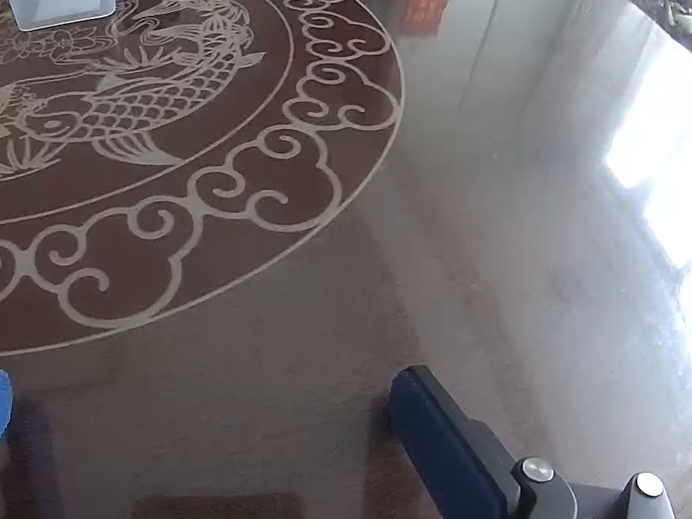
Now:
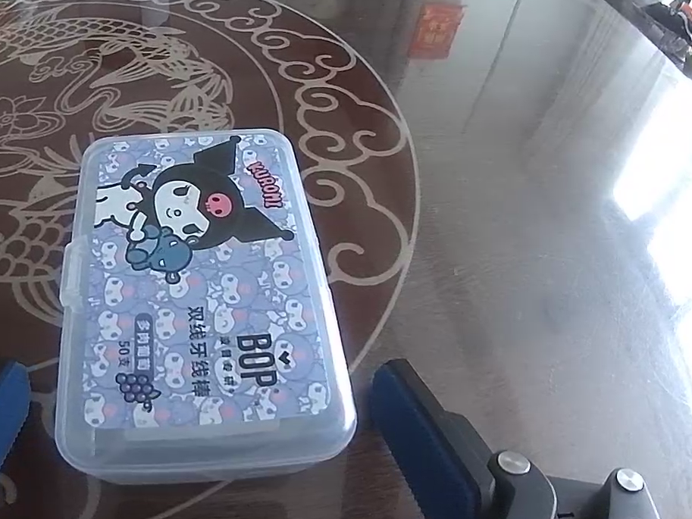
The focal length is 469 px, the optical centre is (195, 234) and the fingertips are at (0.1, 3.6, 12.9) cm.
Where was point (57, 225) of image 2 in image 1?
[124, 102]
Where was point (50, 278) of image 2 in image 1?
[123, 135]
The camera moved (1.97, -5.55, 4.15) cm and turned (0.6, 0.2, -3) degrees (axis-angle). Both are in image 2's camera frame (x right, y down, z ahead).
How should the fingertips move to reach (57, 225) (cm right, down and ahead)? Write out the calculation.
Match in image 1: (124, 102)
Lens distortion: small
With the camera's turn undone = (124, 102) rotated by (-0.6, -0.2, 3) degrees = (129, 104)
Disparity in y = 104 - 225 = -121 px
Pixels from centre = 104 - 234 = -130 px
Depth = (focal length * move down - pixels from centre * move ahead) / disparity = (469 * (-5.55) - (-130) * 4.15) / (-121) = (-2602.95 - (-539.5)) / (-121) = -2063.45 / (-121) = 17.1 cm
Right of the camera ~ -5.2 cm
Down from the camera ~ -0.3 cm
From the fingertips = (right, down, depth) - fingertips = (-5.2, -0.3, 17.1) - (0.1, 3.6, 12.9) = (-5.3, -3.9, 4.2) cm
Between the fingers? no
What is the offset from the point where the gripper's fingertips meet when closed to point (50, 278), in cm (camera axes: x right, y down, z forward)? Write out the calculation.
Match in image 1: (123, 135)
Lens distortion: small
With the camera's turn undone = (123, 135) rotated by (-0.6, -0.2, 3) degrees = (127, 136)
Disparity in y = 136 - 278 = -142 px
Pixels from centre = 136 - 234 = -98 px
Depth = (focal length * move down - pixels from centre * move ahead) / disparity = (469 * (-5.55) - (-98) * 4.15) / (-142) = (-2602.95 - (-406.7)) / (-142) = -2196.25 / (-142) = 15.5 cm
Right of the camera ~ -5.0 cm
Down from the camera ~ 1.5 cm
From the fingertips = (right, down, depth) - fingertips = (-5.0, 1.5, 15.5) - (0.1, 3.6, 12.9) = (-5.1, -2.1, 2.6) cm
Between the fingers? no
